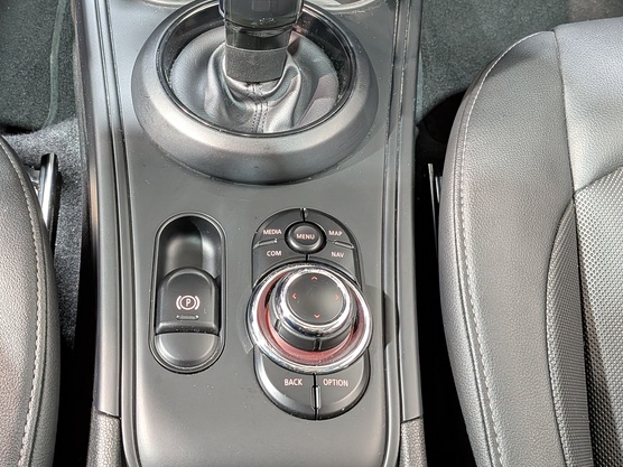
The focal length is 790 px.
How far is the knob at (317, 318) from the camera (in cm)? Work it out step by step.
Edges: (248, 318), (371, 318)
Actual span ~ 5.5 cm
Span in pixels = 371 - 248 = 123 px
Depth = focal length * actual span / span in pixels = 790 * 5.5 / 123 = 35.3 cm
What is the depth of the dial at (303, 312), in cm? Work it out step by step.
Edges: (248, 318), (371, 318)
Actual span ~ 5.5 cm
Span in pixels = 371 - 248 = 123 px
Depth = focal length * actual span / span in pixels = 790 * 5.5 / 123 = 35.3 cm
